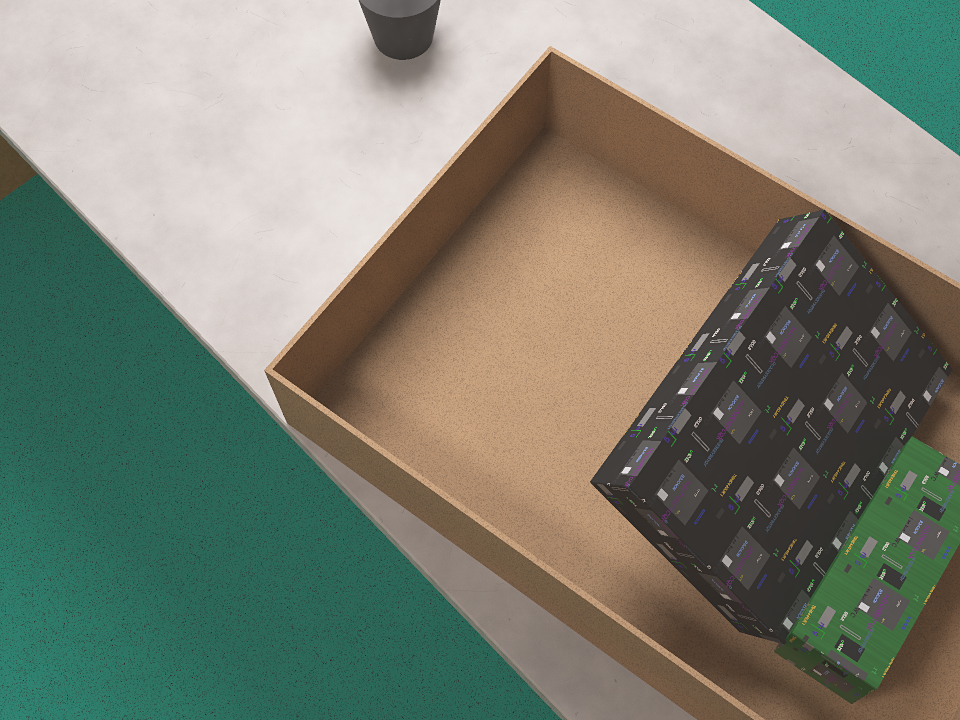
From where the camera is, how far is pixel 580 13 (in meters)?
1.19

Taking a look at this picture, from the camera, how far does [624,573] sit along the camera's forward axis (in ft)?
3.10

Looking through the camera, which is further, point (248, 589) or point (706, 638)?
point (248, 589)

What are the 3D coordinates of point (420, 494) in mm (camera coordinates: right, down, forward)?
(-47, 107, 890)

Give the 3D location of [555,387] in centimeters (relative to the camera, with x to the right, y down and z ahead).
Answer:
(6.8, 2.5, 101.4)

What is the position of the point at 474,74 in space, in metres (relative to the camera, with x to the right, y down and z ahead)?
(-0.006, -0.295, 1.157)

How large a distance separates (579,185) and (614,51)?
172mm

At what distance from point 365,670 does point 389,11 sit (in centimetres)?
91.1

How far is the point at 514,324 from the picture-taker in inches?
40.91

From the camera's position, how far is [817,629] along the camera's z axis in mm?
856

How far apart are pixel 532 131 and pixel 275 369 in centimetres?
37.9

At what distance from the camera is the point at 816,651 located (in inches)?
33.58

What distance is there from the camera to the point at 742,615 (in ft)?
2.91

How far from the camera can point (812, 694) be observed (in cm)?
90.7

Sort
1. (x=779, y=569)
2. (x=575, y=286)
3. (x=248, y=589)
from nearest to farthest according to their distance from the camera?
(x=779, y=569)
(x=575, y=286)
(x=248, y=589)

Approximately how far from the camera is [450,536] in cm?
94.4

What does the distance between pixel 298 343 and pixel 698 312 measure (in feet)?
1.24

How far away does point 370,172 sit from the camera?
1.11 meters

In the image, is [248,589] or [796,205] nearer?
[796,205]

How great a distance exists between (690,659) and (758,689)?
58 mm

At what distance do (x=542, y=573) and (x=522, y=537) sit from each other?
0.12 metres

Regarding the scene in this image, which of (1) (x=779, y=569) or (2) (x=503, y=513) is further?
(2) (x=503, y=513)

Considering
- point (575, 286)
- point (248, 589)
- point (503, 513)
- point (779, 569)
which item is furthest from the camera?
point (248, 589)
